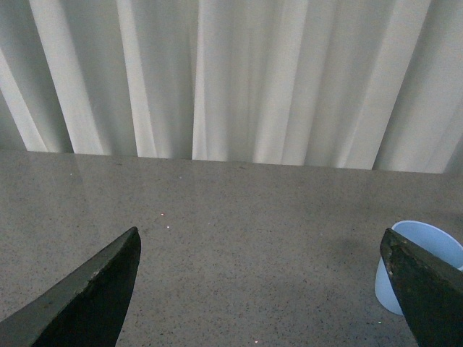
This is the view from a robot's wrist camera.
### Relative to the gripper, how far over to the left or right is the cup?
From here, 23.9 cm right.

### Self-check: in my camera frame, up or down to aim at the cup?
Go down.

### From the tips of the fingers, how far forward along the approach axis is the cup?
Still 19.2 cm.

